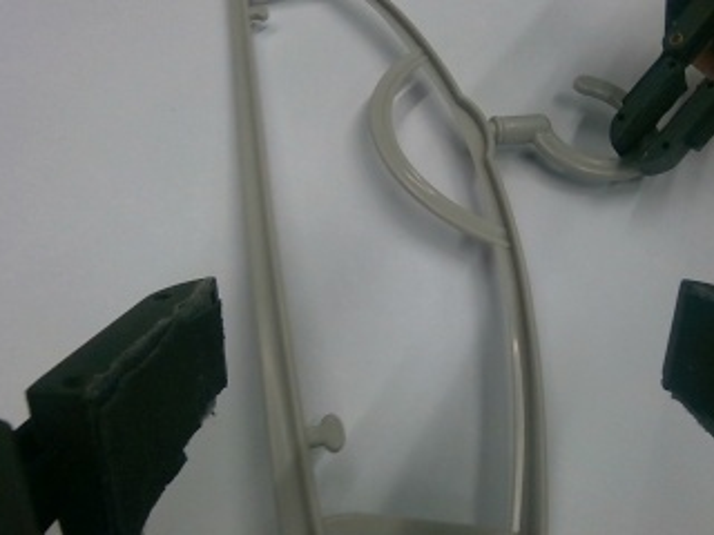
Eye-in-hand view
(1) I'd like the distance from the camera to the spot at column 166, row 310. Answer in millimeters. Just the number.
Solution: 81
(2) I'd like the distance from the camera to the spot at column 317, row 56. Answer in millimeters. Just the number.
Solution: 263
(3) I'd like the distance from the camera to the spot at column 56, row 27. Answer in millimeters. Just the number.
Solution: 265
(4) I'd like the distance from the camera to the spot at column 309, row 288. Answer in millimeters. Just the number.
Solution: 183
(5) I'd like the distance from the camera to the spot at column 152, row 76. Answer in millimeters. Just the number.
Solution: 248
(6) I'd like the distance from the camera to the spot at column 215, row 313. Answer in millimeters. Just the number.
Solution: 91
